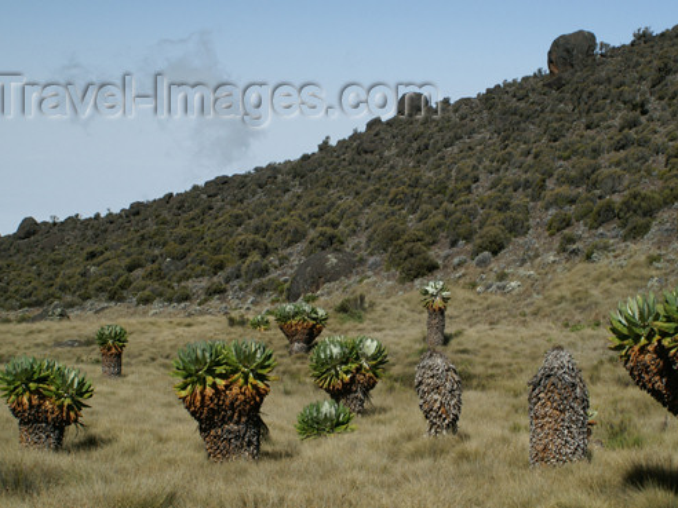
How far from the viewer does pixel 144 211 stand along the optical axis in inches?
2983

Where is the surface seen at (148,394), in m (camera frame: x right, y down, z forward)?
(-5.90, 4.41, 17.13)

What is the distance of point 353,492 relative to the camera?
257 inches

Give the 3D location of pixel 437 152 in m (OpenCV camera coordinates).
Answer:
(10.50, -10.75, 55.82)

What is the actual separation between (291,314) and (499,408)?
1116 cm

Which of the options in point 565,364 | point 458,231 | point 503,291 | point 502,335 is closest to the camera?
point 565,364

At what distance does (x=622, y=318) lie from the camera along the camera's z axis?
5.41 m

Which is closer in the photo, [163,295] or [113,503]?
[113,503]

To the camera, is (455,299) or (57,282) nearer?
(455,299)

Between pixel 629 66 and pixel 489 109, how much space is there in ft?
49.1

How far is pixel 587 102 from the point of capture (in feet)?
160

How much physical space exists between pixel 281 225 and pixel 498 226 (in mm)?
24621

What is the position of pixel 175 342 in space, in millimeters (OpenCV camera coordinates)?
(-7960, 4376, 27009)

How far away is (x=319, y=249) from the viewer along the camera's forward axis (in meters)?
45.6

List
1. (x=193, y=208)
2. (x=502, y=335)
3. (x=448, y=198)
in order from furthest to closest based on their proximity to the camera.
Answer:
(x=193, y=208)
(x=448, y=198)
(x=502, y=335)

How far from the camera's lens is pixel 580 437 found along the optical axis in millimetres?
7687

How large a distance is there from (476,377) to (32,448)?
491 inches

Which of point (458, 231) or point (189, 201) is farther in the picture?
point (189, 201)

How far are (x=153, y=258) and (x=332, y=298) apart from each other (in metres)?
27.9

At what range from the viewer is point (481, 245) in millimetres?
34294

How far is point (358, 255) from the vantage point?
42.5 metres

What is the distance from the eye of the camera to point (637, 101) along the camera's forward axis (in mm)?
43344

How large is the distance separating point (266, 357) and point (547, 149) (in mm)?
40909
